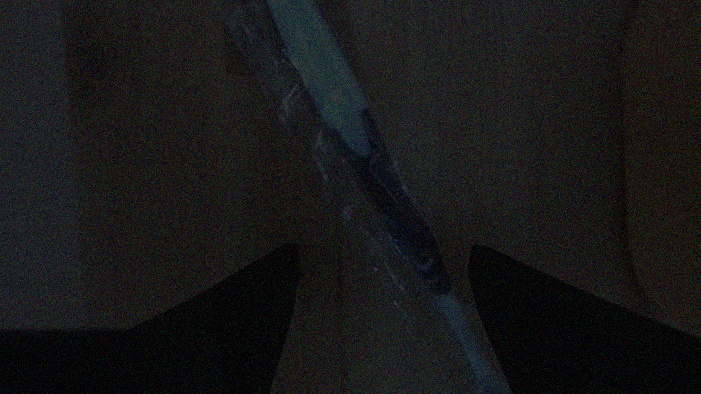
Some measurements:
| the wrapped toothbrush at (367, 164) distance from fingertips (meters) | 0.030 |
